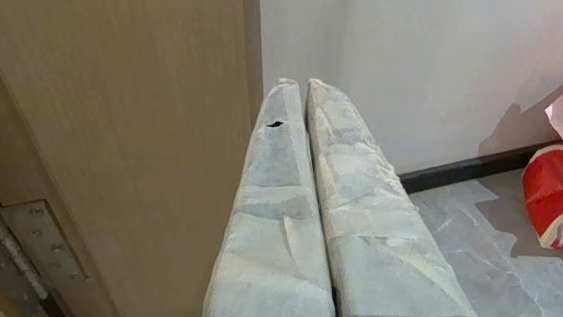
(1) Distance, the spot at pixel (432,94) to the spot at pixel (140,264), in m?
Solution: Close to 0.451 m.
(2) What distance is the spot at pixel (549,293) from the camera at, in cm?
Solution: Looks like 81.1 cm.
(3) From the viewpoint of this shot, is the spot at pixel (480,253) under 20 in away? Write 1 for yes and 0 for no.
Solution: 0
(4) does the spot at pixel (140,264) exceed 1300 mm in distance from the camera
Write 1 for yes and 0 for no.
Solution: 0
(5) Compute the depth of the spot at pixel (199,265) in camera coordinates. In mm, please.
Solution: Looks like 623 mm.
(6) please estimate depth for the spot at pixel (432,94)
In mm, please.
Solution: 766 mm or so.
